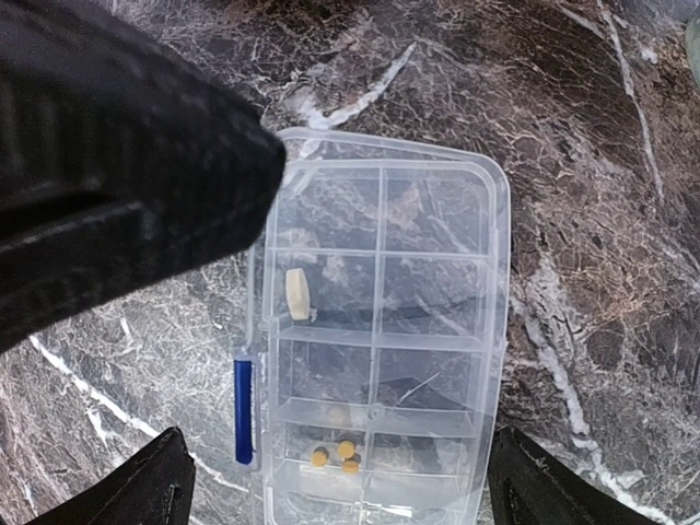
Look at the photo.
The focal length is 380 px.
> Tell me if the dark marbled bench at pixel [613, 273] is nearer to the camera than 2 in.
No.
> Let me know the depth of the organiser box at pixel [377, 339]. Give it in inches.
4.6 in.
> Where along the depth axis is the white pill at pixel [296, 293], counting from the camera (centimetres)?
12.3 cm.
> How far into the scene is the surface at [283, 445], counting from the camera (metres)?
0.123 m.
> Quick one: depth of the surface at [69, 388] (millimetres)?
144 mm.
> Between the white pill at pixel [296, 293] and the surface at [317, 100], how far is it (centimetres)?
6.7 cm.
